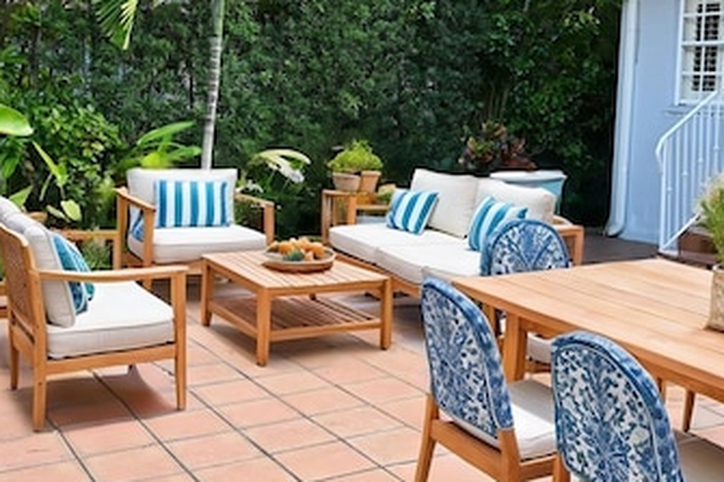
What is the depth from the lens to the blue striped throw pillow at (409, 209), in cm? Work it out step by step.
Edge pixels: (387, 212), (432, 212)
True span across the line of sight: about 31.0 cm
Apparent span = 432 - 387 = 45 px
Focal length: about 920 px
Depth = focal length * true span / apparent span = 920 * 31.0 / 45 = 633.8 cm
